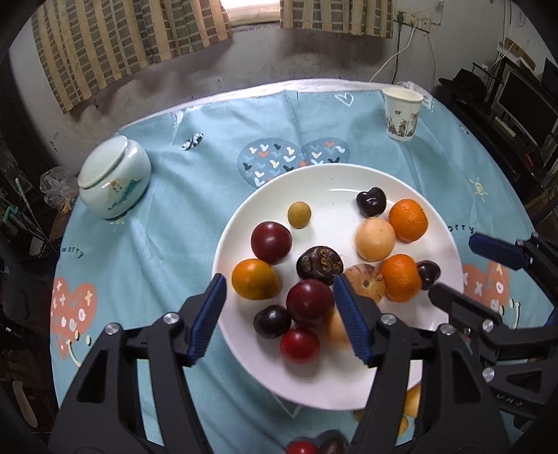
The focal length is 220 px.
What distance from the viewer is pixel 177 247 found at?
236 millimetres

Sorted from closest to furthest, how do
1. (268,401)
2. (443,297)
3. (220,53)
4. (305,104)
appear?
(443,297) < (268,401) < (305,104) < (220,53)

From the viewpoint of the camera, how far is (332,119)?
0.345m

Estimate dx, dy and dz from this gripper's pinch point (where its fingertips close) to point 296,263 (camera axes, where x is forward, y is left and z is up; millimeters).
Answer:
(66, -16, -5)

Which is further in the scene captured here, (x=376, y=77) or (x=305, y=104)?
(x=376, y=77)

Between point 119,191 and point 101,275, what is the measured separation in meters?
0.123

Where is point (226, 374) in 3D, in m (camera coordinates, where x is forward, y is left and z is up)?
(0.158, 0.048, -0.142)

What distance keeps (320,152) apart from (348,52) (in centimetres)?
81.0

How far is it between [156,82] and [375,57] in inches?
39.72

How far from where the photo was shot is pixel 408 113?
10.45 inches

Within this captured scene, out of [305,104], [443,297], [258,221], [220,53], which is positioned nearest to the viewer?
[443,297]

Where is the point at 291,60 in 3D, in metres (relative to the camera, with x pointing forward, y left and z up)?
(0.739, -0.056, 0.695)

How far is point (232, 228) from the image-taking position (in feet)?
0.689

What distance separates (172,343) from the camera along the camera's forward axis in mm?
61

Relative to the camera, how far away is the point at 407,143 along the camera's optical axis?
30.5 cm

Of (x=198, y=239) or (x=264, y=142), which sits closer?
(x=198, y=239)

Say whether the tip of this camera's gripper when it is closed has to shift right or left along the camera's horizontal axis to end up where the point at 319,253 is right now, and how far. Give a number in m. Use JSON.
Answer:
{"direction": "right", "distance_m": 0.038}

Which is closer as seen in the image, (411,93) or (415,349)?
(415,349)

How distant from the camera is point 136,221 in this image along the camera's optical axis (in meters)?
0.258

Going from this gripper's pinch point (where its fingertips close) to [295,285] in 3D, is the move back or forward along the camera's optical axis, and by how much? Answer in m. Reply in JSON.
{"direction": "forward", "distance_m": 0.038}

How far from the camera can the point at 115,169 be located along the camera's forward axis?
230mm

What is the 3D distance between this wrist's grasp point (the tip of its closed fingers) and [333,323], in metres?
0.068

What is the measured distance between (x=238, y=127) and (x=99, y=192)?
25.5cm

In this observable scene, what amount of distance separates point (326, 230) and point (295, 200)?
0.159 feet

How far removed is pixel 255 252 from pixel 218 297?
0.311ft

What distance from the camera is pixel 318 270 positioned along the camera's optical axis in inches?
7.26

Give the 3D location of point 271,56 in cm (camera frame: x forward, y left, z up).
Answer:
(71.1, 3.3, 69.6)
